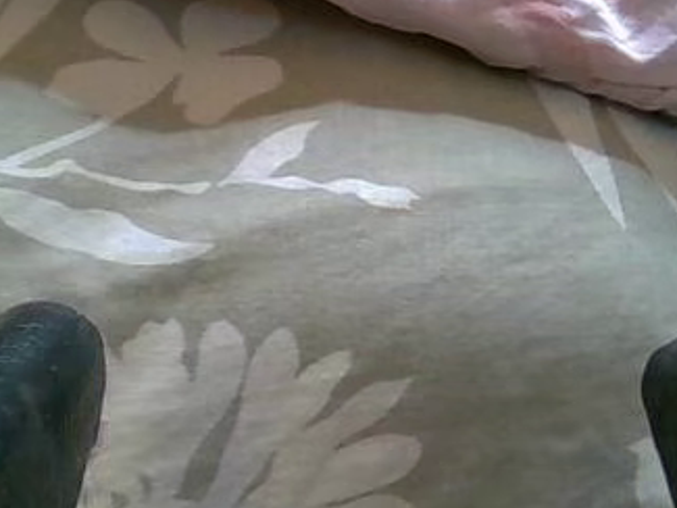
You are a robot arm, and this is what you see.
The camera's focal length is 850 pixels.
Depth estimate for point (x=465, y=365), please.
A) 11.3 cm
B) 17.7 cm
B
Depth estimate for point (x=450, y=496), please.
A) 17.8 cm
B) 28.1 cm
A
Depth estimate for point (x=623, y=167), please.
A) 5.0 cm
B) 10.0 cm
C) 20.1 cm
C
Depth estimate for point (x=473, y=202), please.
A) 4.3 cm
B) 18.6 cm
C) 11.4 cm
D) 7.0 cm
B
